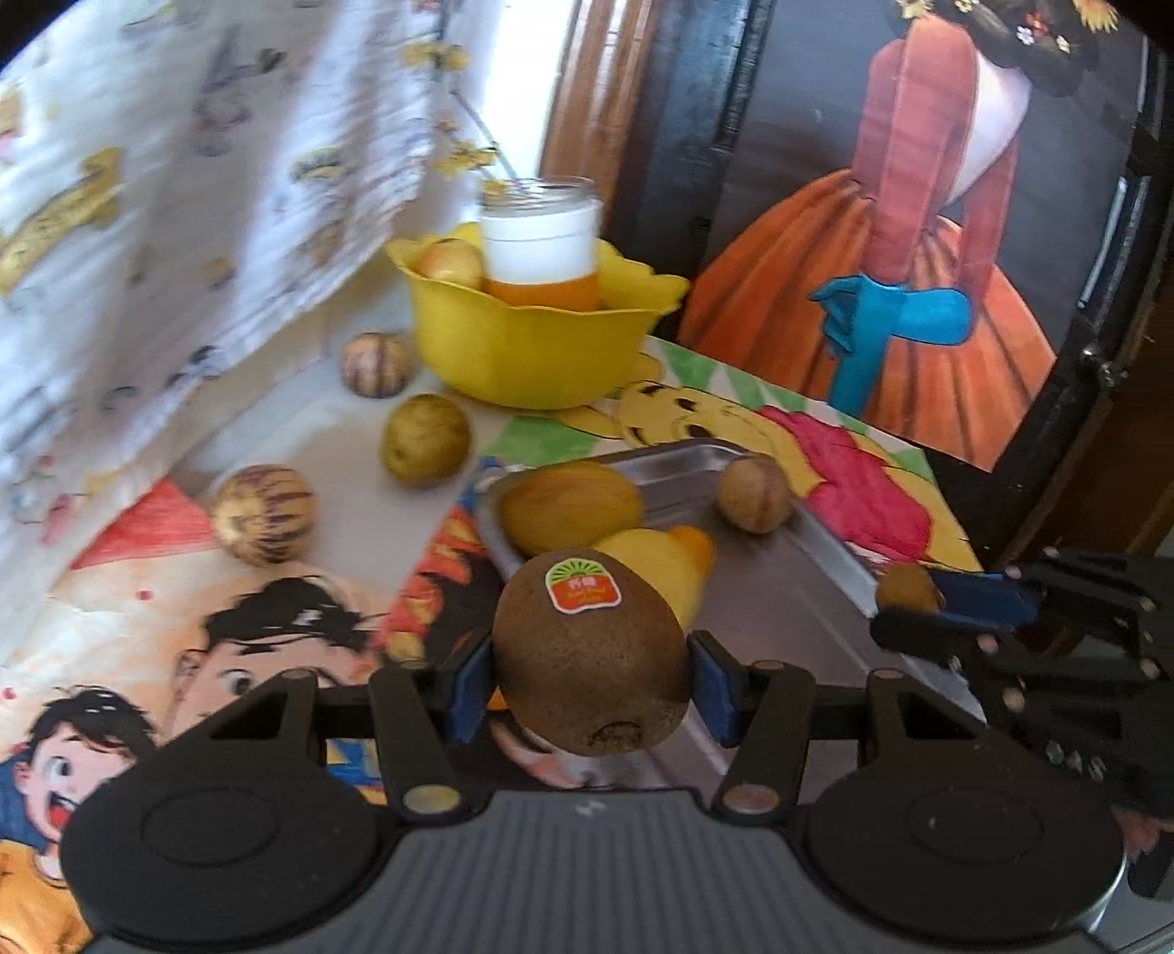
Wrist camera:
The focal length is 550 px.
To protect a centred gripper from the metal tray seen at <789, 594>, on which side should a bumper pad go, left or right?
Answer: right
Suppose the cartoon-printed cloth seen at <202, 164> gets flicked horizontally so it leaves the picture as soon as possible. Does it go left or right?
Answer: left
